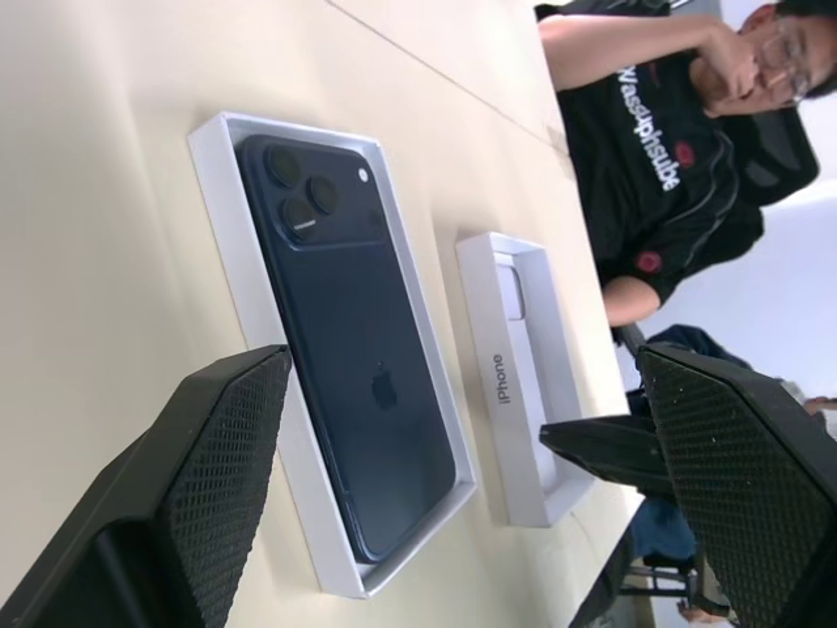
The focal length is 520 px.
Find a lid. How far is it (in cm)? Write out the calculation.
Pixel: (517, 394)
Edge pixels: (500, 234), (556, 522)
Size in the image = sqrt((556 - 500)**2 + (522 - 234)**2) = 293 px
Actual size ~ 18.1 cm
Depth = focal length * actual size / size in the image = 520 * 18.1 / 293 = 32.1 cm
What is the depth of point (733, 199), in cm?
97.4
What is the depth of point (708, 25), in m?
0.831
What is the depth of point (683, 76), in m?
0.919
